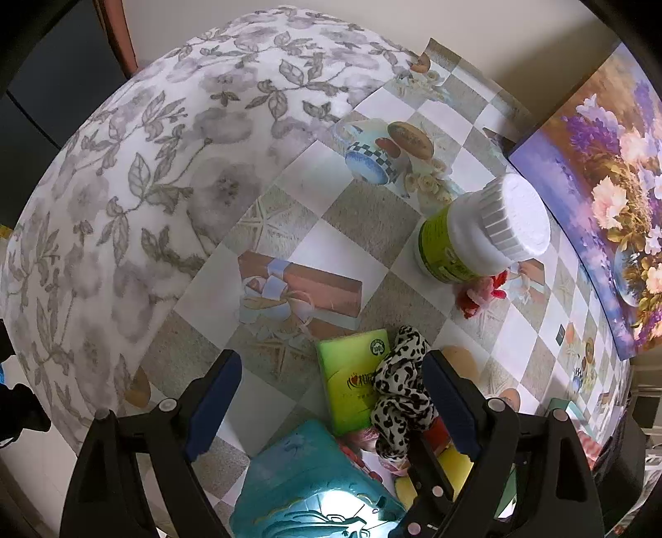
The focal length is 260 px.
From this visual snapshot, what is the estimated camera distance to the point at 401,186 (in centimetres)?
20.5

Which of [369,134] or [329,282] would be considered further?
[369,134]

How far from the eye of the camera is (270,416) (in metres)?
0.163

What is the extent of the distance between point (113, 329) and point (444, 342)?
0.902 ft

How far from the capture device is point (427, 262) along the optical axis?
0.177 m

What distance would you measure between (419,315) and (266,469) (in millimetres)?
156

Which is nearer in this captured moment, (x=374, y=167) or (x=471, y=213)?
(x=471, y=213)

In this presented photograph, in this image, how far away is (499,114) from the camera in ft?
0.759

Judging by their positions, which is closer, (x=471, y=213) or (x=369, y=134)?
(x=471, y=213)

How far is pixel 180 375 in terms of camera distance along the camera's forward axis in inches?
6.09

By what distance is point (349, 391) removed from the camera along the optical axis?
0.149 meters

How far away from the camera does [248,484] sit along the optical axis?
4.36 inches

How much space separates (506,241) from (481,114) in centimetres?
27.7

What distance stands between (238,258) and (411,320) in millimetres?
138

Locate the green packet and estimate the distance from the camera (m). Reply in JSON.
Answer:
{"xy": [351, 381], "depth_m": 0.151}

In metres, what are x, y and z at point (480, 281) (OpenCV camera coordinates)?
(0.118, -0.002, 0.173)

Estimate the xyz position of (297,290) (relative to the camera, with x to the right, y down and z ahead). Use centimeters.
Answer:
(-2.3, 0.5, 17.8)

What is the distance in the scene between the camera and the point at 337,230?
7.45 inches
